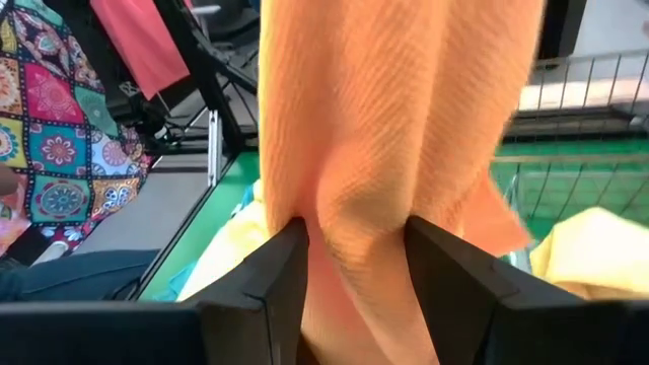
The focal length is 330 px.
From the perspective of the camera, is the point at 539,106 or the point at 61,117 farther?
the point at 61,117

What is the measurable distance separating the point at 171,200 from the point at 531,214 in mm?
2293

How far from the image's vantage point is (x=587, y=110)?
541 mm

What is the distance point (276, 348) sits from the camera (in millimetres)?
66

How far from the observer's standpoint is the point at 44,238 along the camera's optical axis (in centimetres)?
207.6

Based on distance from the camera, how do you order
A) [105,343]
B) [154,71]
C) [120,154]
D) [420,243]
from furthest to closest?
[154,71], [120,154], [420,243], [105,343]

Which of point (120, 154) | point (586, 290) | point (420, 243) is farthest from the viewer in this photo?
point (120, 154)

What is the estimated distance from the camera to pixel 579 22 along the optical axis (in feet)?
7.047

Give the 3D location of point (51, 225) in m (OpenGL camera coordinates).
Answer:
(-1.774, -0.286, -2.122)

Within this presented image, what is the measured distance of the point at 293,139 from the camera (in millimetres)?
97

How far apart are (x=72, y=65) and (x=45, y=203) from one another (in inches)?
37.42

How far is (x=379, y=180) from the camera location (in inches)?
3.81

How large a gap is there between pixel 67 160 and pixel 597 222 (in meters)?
2.769

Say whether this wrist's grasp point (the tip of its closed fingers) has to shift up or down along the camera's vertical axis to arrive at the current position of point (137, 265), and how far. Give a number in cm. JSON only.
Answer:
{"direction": "down", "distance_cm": 12.5}

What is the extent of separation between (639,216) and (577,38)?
9.053 feet

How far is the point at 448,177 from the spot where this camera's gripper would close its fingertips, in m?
0.037

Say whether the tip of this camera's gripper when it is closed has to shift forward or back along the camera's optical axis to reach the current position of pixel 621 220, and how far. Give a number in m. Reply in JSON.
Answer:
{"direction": "forward", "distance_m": 0.214}

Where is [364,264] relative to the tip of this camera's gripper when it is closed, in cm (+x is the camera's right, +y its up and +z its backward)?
(0.3, -0.8, 0.1)

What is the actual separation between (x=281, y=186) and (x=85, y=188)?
2775 millimetres

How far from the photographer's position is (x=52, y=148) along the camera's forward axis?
212.9cm

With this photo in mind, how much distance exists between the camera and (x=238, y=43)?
2926 mm

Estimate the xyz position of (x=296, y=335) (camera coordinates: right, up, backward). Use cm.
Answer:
(-0.7, -4.0, -8.6)

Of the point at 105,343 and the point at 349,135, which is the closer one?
the point at 105,343

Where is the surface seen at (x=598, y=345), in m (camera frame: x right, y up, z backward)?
(0.033, -0.020, -0.039)

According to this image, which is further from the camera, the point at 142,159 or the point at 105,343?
the point at 142,159

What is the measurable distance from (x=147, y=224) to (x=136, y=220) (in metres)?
0.128

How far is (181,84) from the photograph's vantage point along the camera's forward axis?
139.03 inches
